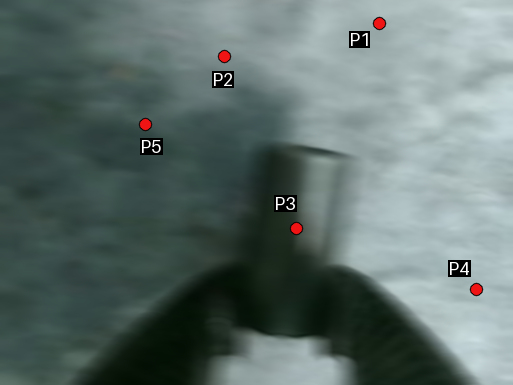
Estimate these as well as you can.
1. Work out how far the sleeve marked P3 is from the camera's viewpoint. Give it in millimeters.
111
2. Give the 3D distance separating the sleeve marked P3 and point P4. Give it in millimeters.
62
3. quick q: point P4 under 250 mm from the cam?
yes
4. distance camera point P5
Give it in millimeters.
132
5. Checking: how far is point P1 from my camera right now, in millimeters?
146
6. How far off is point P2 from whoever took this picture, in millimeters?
137
